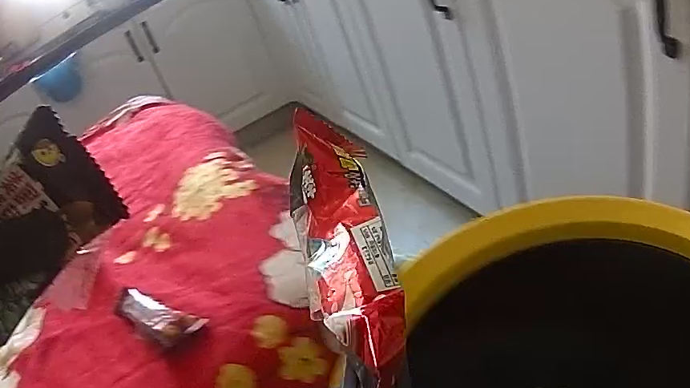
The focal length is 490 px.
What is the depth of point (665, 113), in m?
0.45
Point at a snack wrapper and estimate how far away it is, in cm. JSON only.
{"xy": [353, 290], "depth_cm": 11.6}
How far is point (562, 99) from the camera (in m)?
0.59
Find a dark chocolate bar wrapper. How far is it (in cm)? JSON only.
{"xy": [46, 171], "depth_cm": 13.2}
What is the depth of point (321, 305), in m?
0.12
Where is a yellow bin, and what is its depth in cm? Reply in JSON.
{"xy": [634, 305], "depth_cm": 30.2}
